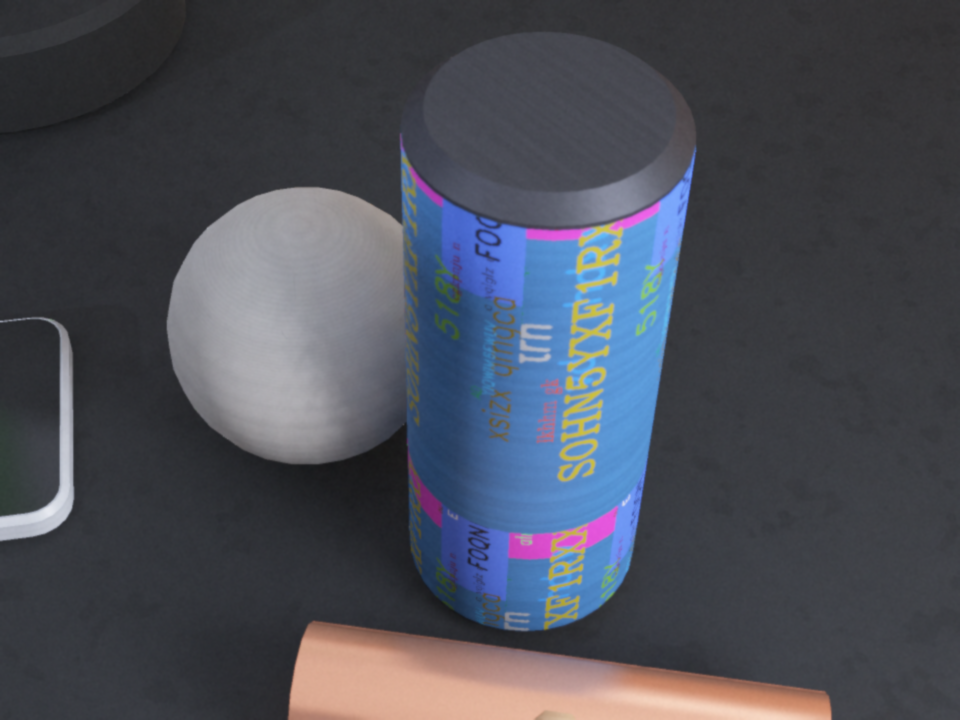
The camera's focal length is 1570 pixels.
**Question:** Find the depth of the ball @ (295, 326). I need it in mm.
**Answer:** The depth is 347 mm.

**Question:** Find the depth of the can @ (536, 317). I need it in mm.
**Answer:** The depth is 281 mm.

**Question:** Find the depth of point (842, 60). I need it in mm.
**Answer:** The depth is 510 mm.

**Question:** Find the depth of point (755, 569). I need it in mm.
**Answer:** The depth is 375 mm.

